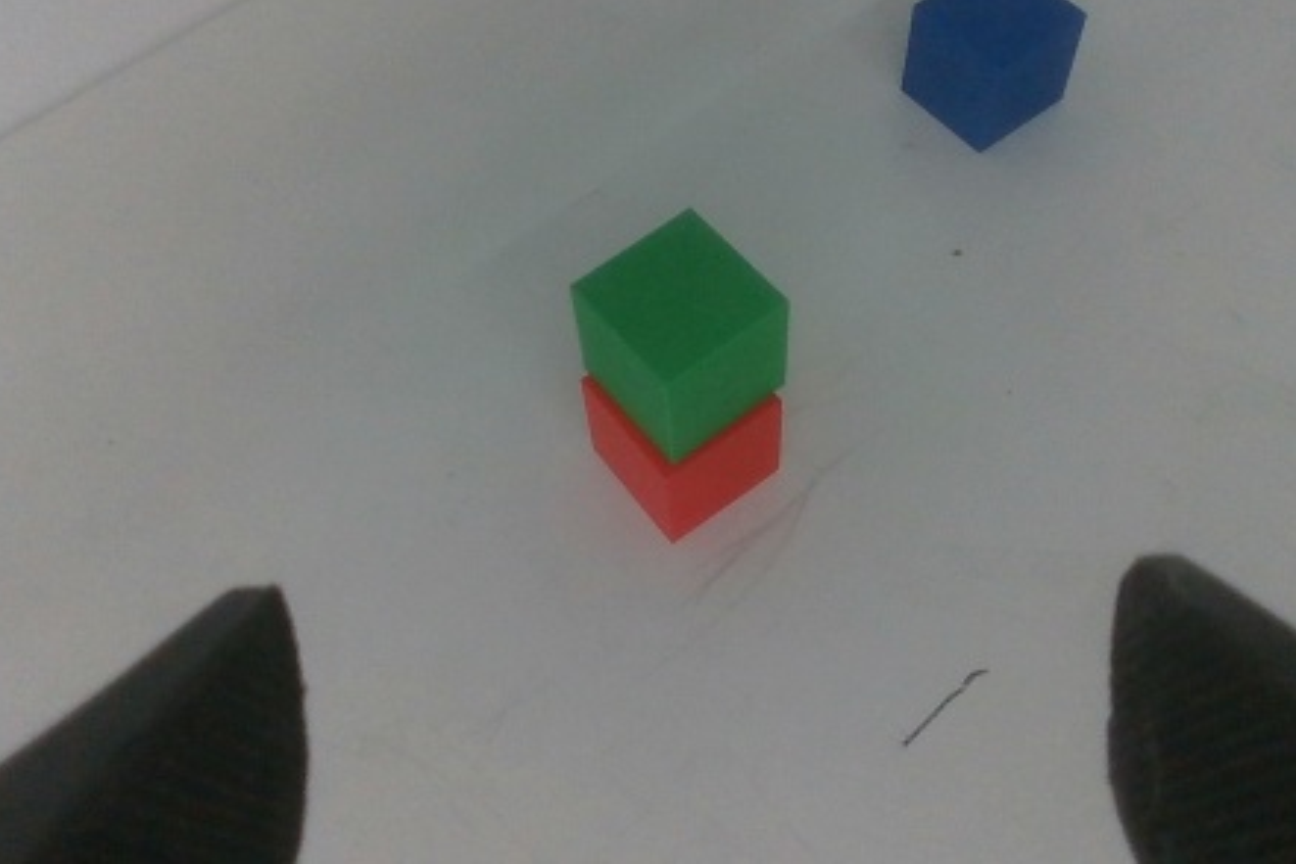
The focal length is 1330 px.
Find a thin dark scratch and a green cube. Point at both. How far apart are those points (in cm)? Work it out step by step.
Thin dark scratch: pixel (977, 674), depth: about 45.1 cm
Green cube: pixel (683, 318), depth: about 40.2 cm
Offset in the image plane: about 15.6 cm
Depth offset = 45.1 - 40.2 = 4.9 cm
Straight-line distance = sqrt(offset in the image plane^2 + depth offset^2) = sqrt(15.6^2 + 4.9^2) = 16.4 cm
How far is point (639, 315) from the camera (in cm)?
40.3
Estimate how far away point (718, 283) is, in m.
0.408
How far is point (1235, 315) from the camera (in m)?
0.524
